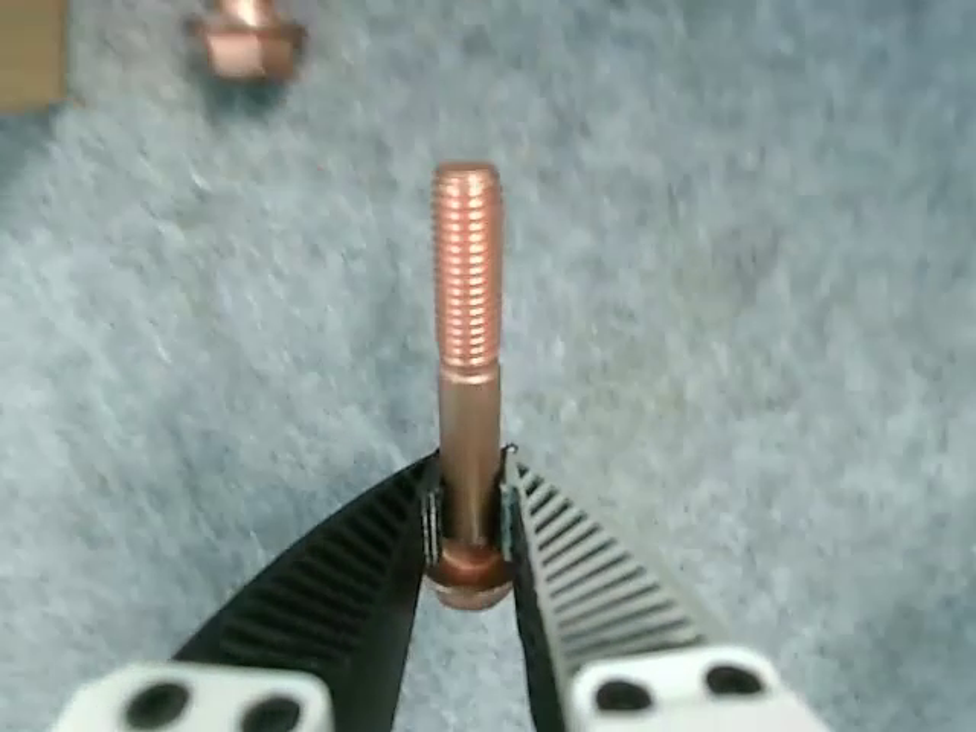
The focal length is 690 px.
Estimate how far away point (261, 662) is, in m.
0.080
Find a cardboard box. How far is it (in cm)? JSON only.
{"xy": [32, 23], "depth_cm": 12.6}
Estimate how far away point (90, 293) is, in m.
0.153
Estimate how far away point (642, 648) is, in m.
0.081
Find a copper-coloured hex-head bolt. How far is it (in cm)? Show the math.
Pixel: (249, 41)
Endpoints: (200, 40), (304, 40)
Apparent size = 304 - 200 = 104 px
Real size: about 1.8 cm
Depth = focal length * real size / apparent size = 690 * 1.8 / 104 = 11.9 cm
